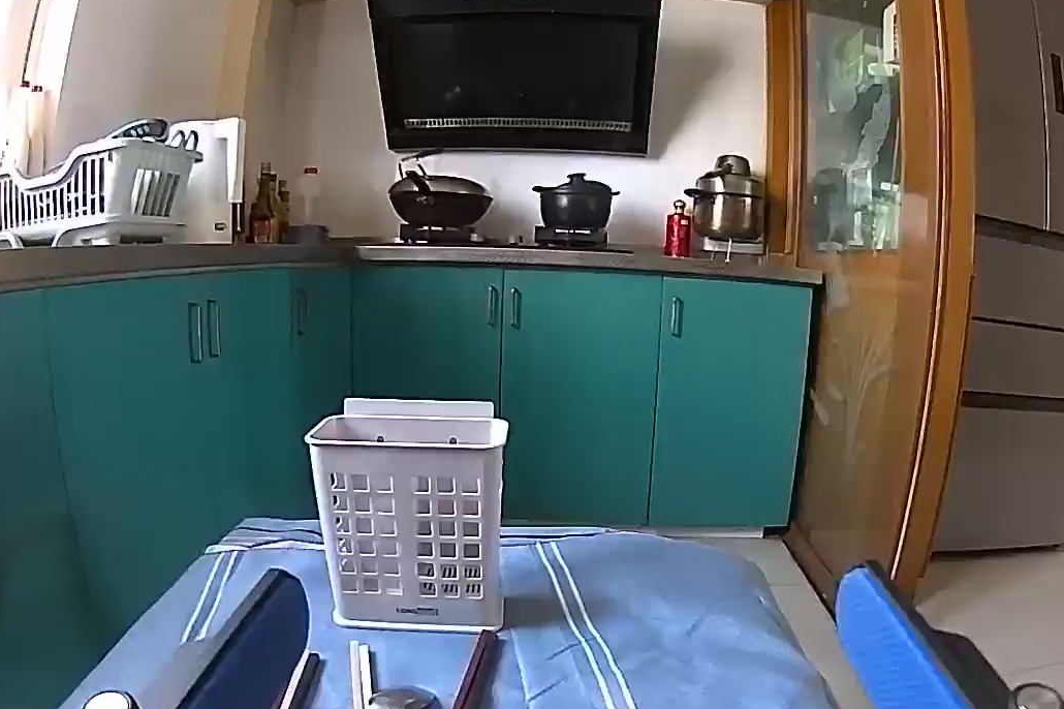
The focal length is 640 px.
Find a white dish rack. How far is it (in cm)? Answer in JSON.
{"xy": [409, 478], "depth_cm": 44.2}
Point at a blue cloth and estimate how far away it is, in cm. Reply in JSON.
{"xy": [656, 692], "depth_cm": 40.9}
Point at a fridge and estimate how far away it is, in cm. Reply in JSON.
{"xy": [1046, 114], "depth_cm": 137.5}
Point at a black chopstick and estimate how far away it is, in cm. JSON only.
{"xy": [478, 692], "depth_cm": 40.2}
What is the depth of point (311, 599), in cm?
49.5
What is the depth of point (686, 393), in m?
1.739
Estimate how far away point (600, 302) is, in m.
1.694
